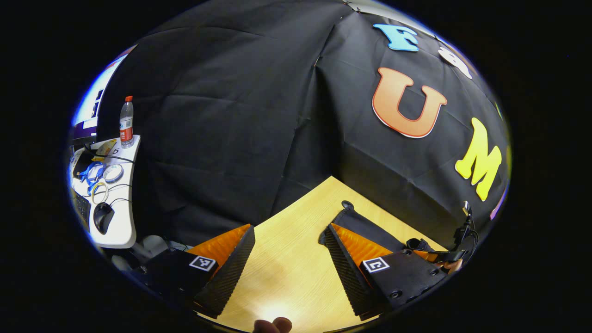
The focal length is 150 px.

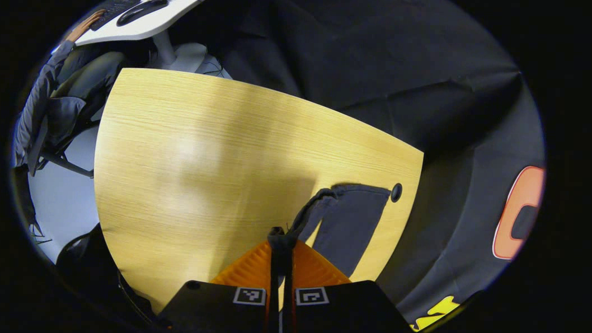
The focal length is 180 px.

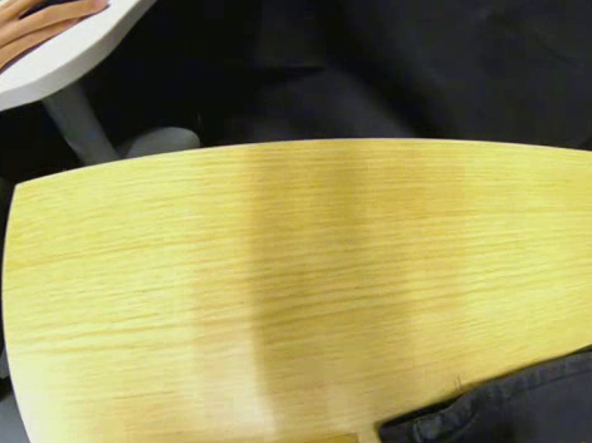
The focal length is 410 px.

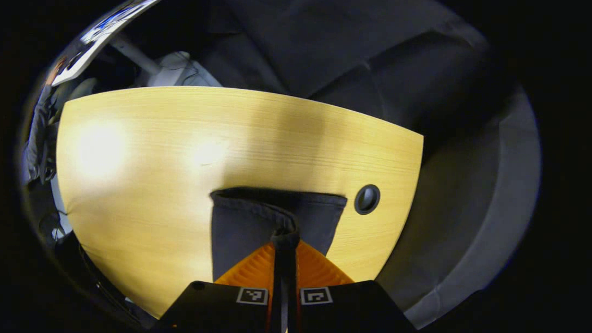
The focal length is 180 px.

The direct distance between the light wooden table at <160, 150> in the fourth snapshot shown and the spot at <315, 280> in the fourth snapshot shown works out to 23.9 cm.
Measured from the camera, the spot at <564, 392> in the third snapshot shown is 15.5 cm away.
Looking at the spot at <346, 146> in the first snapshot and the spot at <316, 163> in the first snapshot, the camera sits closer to the spot at <346, 146> in the first snapshot.
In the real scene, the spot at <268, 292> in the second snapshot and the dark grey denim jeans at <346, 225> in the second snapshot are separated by 31.5 cm, point to point.
